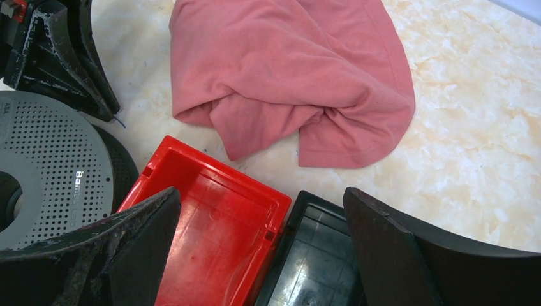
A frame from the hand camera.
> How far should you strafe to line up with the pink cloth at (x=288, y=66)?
Right: 2.2 centimetres.
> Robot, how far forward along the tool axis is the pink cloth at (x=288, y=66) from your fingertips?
17.3 centimetres.
